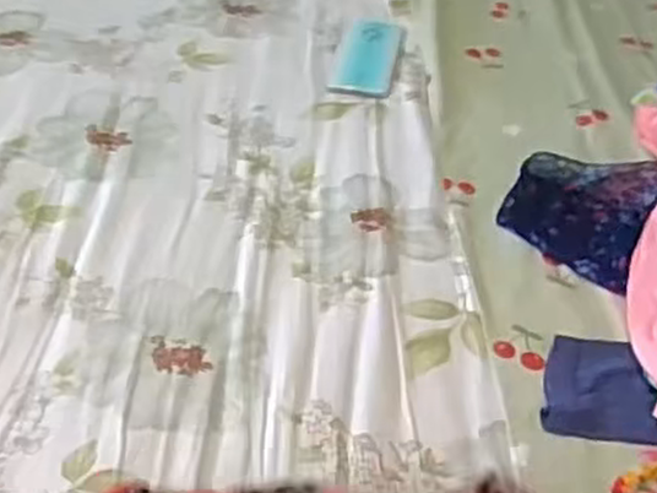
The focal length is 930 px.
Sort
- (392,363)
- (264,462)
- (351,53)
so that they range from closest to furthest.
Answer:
(264,462), (392,363), (351,53)

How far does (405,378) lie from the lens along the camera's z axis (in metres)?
0.758

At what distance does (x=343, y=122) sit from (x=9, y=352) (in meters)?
0.449

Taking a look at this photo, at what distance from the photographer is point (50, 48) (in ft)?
3.589

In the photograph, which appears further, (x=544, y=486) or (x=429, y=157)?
(x=429, y=157)

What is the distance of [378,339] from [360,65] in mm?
438

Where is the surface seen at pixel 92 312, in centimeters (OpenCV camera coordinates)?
(-19.9, 5.5, 78.4)

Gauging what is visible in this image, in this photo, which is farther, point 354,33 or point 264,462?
point 354,33

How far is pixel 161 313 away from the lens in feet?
2.582

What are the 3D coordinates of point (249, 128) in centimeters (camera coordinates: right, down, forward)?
(-8.6, -12.8, 101.4)

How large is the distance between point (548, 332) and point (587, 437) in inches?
4.32

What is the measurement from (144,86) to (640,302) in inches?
23.04

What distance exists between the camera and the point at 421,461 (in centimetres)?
69.6

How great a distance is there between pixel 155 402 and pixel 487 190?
41.3 centimetres

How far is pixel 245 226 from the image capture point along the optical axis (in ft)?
2.903

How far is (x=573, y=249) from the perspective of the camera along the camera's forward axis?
2.908 ft

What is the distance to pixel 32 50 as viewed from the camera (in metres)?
1.084

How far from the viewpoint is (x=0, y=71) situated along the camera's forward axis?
1.046 metres

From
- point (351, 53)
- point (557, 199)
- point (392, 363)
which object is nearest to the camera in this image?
point (392, 363)

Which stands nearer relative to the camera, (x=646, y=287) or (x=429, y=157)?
(x=646, y=287)

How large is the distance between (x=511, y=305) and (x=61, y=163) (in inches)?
18.27

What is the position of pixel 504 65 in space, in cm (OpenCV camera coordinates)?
(21.0, -21.6, 112.6)

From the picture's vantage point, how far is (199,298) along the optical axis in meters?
0.805
